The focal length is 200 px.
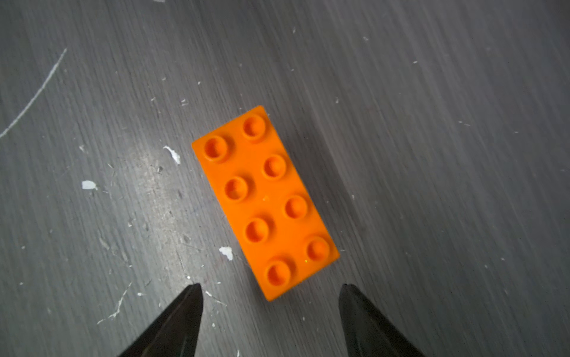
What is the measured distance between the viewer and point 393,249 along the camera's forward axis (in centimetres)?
14.2

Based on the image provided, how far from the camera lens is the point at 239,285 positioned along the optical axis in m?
0.137

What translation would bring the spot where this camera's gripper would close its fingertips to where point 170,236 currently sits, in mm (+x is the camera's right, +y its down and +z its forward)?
(-75, -14, 43)

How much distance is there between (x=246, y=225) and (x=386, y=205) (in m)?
0.116

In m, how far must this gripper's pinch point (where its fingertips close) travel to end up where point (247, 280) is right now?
0.049

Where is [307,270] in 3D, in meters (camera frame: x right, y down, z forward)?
(0.011, 0.032, 0.075)

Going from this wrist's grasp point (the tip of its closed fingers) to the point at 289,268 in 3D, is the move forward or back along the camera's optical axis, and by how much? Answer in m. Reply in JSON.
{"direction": "back", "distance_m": 0.022}

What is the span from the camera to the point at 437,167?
150mm

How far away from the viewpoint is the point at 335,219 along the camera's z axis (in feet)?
0.470

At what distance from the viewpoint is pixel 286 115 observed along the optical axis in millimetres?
151

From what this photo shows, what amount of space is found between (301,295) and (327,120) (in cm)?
11.8

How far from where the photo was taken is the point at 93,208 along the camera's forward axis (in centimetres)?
13.9

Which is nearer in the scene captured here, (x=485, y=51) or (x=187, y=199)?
(x=187, y=199)

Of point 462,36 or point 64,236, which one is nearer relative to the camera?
point 64,236

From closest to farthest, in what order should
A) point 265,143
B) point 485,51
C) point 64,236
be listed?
point 265,143 < point 64,236 < point 485,51

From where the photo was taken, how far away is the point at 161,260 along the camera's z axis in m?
0.137

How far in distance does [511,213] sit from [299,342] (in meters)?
0.178

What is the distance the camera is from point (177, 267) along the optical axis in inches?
5.38

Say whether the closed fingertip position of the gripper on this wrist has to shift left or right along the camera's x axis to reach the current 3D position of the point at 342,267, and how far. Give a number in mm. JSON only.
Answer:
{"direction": "right", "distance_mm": 45}

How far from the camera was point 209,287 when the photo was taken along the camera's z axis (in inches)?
5.35

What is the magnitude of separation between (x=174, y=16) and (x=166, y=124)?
0.082 meters

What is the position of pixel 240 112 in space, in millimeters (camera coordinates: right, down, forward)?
(-28, -47, 149)

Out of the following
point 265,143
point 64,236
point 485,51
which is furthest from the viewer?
point 485,51

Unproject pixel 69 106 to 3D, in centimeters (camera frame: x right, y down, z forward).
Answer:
(-15.3, -5.0, 14.6)

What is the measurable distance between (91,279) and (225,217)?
0.314 ft

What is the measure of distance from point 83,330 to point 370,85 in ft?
0.844
